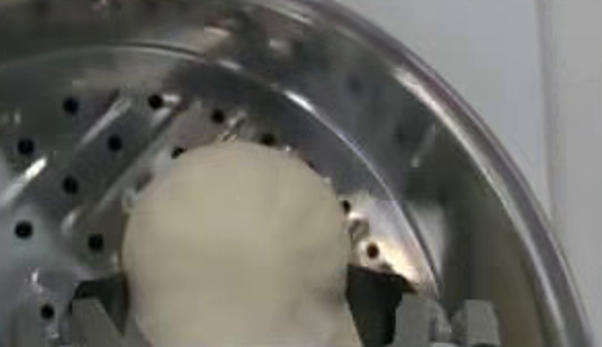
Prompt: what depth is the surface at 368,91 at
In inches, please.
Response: About 10.4in

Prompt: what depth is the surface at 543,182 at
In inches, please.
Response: About 21.6in

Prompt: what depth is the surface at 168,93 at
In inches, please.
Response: About 11.1in

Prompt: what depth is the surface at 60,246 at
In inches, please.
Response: About 10.1in

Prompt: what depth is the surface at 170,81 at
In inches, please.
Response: About 11.1in

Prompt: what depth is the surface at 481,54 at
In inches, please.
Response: About 21.6in

